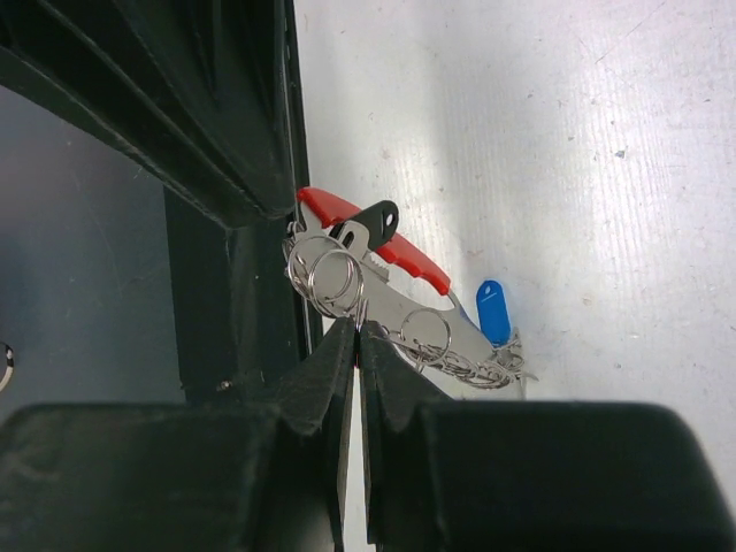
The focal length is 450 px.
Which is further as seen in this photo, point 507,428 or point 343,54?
point 343,54

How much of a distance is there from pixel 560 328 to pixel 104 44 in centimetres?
28.0

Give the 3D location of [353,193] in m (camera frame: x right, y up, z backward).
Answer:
(-0.009, 0.063, -0.352)

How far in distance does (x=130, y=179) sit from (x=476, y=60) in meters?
0.345

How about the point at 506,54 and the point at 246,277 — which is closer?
the point at 506,54

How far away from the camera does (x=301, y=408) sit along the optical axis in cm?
7.6

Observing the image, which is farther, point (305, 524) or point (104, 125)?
point (104, 125)

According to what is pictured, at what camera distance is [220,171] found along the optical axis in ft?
0.428

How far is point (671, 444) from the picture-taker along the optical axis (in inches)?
1.25

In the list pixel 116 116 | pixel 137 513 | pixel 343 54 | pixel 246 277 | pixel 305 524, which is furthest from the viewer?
pixel 246 277

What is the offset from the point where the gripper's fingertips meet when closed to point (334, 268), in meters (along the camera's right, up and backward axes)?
(-0.008, 0.021, -0.015)

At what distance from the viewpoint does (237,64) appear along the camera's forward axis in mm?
130

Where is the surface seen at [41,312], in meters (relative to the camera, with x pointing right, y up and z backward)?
(-0.367, -0.043, -0.507)

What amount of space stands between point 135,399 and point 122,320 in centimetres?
8.0

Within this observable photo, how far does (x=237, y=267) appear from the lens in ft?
1.297

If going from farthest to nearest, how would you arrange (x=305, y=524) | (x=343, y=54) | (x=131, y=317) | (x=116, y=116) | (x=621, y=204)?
(x=131, y=317) > (x=343, y=54) > (x=621, y=204) > (x=116, y=116) > (x=305, y=524)

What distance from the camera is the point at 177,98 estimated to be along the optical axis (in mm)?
111

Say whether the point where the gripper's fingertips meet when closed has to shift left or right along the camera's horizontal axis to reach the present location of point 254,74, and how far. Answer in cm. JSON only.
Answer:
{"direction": "left", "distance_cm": 3.1}

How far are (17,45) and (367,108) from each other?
10.42 inches

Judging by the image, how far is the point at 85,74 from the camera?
0.374 ft

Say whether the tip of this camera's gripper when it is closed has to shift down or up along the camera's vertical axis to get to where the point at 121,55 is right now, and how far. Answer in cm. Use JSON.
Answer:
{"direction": "up", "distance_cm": 7.0}

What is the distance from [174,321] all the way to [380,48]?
0.300m

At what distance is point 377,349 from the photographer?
11.4 centimetres

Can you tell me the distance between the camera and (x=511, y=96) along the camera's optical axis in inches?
12.01

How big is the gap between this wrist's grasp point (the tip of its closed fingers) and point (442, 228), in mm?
191

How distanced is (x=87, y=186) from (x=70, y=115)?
16.29 inches

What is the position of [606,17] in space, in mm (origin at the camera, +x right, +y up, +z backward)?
(152, 162, -282)
